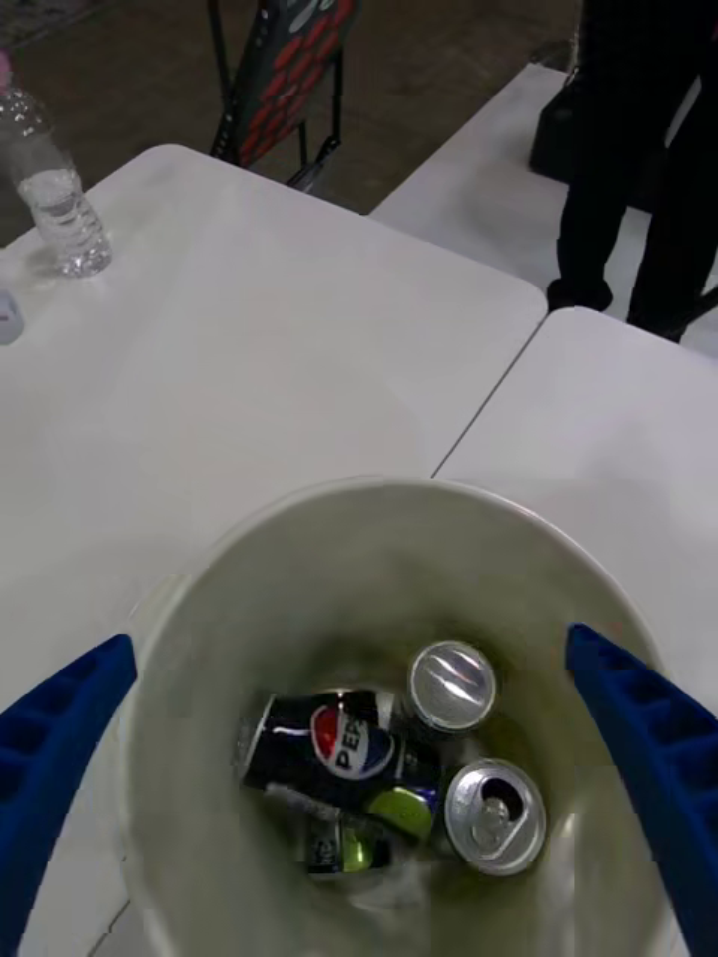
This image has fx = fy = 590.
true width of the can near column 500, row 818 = 5.0 cm
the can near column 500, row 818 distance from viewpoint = 29.0 cm
